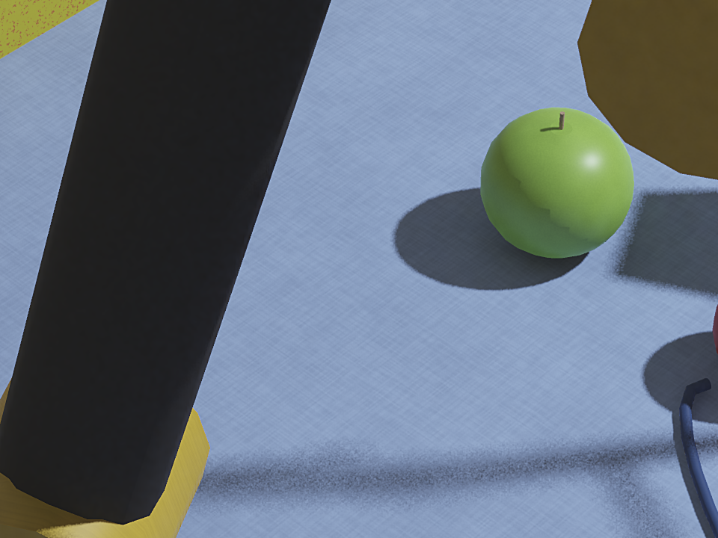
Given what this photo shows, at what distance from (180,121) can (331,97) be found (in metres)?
0.644

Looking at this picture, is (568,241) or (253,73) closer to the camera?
(253,73)

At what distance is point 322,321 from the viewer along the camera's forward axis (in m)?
1.256

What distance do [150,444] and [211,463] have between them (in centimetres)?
31.3

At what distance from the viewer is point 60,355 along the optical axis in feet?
2.757

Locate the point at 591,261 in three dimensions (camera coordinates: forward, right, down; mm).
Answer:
(1290, 123, -4)

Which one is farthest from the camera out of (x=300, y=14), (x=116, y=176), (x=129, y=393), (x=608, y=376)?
(x=608, y=376)

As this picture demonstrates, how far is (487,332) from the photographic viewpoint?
4.101 ft

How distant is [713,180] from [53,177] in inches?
14.27

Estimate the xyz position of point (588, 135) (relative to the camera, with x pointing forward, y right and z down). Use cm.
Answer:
(125.3, 11.8, -6.9)

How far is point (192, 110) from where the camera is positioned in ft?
2.445

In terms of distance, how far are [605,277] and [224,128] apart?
55.8 centimetres

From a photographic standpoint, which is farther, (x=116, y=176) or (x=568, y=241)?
(x=568, y=241)

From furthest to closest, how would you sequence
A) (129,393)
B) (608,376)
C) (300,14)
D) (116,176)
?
(608,376)
(129,393)
(116,176)
(300,14)

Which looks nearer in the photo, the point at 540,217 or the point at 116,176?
the point at 116,176

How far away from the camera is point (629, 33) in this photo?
69.5 centimetres

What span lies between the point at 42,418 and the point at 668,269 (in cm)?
50.5

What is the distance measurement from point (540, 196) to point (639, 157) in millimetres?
130

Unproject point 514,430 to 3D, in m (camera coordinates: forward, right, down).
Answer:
(1.200, 0.076, 0.079)

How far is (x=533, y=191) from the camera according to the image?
124.3 cm

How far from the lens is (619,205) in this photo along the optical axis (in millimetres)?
1256

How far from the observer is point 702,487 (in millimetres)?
1165

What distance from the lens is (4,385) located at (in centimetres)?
122.1
